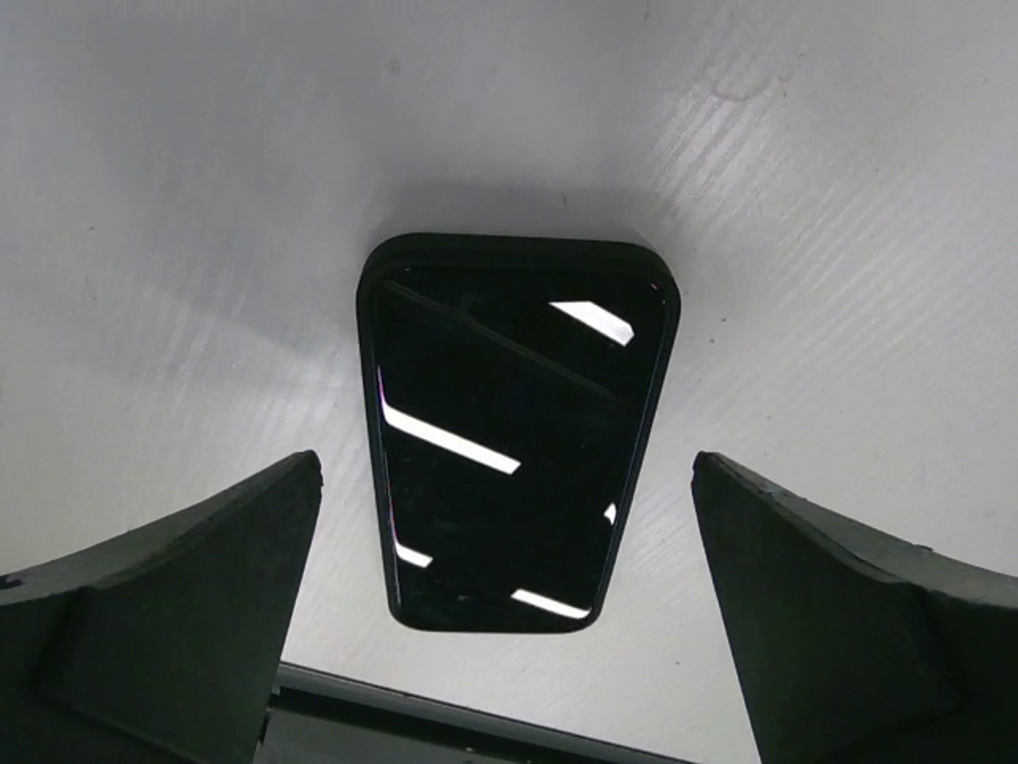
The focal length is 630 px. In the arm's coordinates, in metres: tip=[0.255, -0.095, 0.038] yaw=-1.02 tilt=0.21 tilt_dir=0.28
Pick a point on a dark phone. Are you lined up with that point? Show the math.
Dark phone: pixel (514, 354)
Going straight down, the gripper lands at: (501, 408)
Error right in the image: about 0.003 m
Error up in the image: about 0.017 m
Image right, in the arm's axes = (cos(yaw), sin(yaw)) = (cos(-1.02), sin(-1.02)) = (0.523, -0.852)
Image up, in the arm's axes = (-sin(yaw), cos(yaw)) = (0.852, 0.523)
Move = error right * image right + error up * image up = 0.003 * (0.523, -0.852) + 0.017 * (0.852, 0.523) = (0.016, 0.006) m
Goal = tip + move = (0.255, -0.095) + (0.016, 0.006) = (0.271, -0.089) m
Length of the move = sqrt(0.016^2 + 0.006^2) = 0.017 m
Lined up (within 0.02 m)? 0.017 < 0.02, so yes
